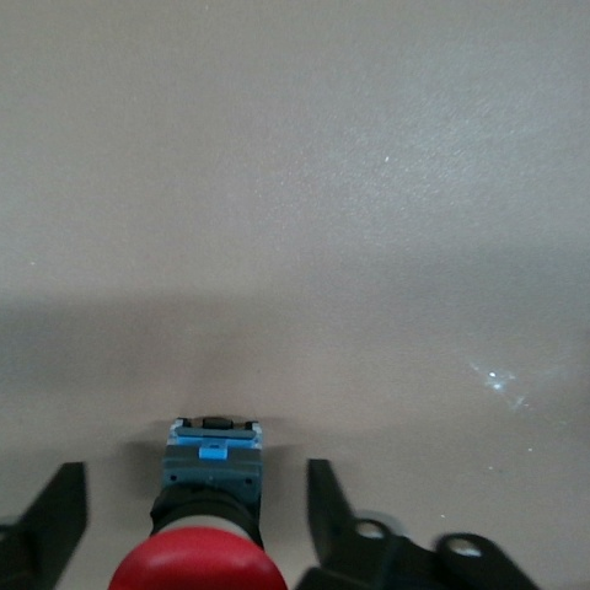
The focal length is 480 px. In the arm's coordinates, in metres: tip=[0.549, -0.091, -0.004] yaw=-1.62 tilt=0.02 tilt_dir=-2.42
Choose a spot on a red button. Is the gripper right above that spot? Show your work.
Red button: pixel (207, 541)
Spot straight below the gripper: (198, 474)
Error right in the image ≈ 0.005 m
Error up in the image ≈ 0.019 m, after correcting for the viewing angle (in raw pixels, the point is below the landing spot)
Image right, in the arm's axes = (cos(yaw), sin(yaw)) = (cos(-1.62), sin(-1.62)) = (-0.049, -0.999)
Image up, in the arm's axes = (-sin(yaw), cos(yaw)) = (0.999, -0.049)
Move = error right * image right + error up * image up = 0.005 * (-0.049, -0.999) + 0.019 * (0.999, -0.049) = (0.019, -0.006) m
New position = tip + move = (0.549, -0.091) + (0.019, -0.006) = (0.568, -0.097) m
Length of the move = sqrt(0.019^2 + (-0.006)^2) = 0.01992 m
Lined up (within 0.02 m)? 0.01992 < 0.02, so yes
